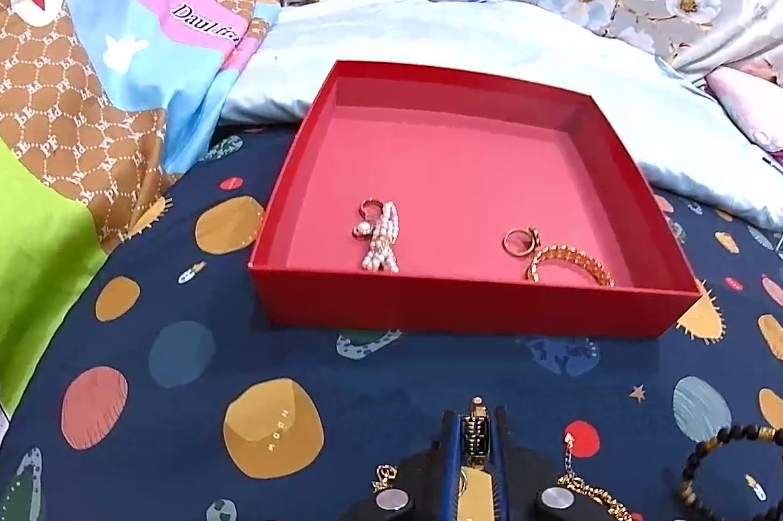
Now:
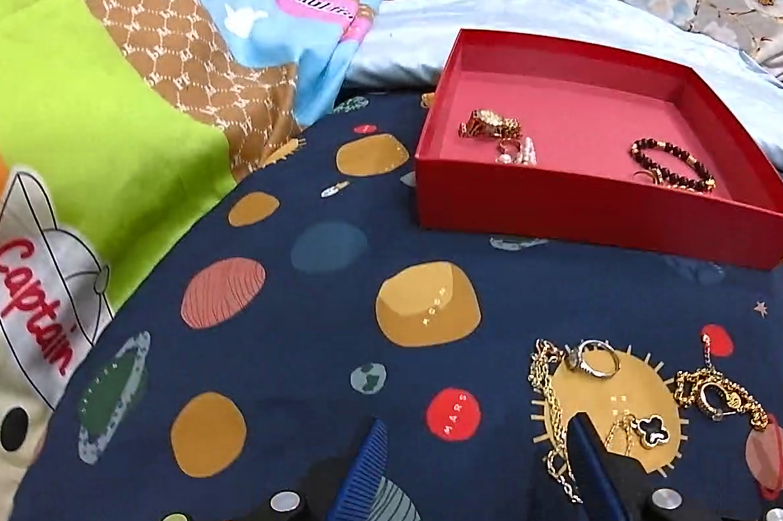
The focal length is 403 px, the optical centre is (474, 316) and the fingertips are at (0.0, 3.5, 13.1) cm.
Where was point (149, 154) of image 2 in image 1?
[12, 255]
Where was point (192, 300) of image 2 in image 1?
[69, 414]
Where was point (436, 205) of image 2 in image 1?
[280, 306]
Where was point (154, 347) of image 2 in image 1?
[45, 468]
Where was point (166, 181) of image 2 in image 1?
[34, 277]
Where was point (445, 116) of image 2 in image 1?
[303, 177]
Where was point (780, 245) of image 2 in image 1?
[669, 316]
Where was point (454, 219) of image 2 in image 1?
[303, 315]
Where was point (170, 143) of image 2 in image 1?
[33, 236]
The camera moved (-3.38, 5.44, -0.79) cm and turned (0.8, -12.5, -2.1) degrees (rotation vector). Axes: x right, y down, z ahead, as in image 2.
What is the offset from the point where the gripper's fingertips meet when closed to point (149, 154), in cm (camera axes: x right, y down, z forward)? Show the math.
Match in image 1: (12, 255)
Lens distortion: too large to triangulate
Estimated depth: about 17.2 cm
Right of the camera: about -20.0 cm
Down from the camera: about -10.0 cm
Offset = (right, down, depth) - fingertips = (-20.0, -10.0, 17.2) - (0.0, 3.5, 13.1) = (-20.0, -13.5, 4.1) cm
Between the fingers? no
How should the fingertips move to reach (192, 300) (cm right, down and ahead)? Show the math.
Match in image 1: (69, 414)
Lens distortion: too large to triangulate
Estimated depth: about 17.1 cm
Right of the camera: about -14.5 cm
Down from the camera: about -0.9 cm
Offset = (right, down, depth) - fingertips = (-14.5, -0.9, 17.1) - (0.0, 3.5, 13.1) = (-14.5, -4.4, 4.0) cm
Between the fingers? no
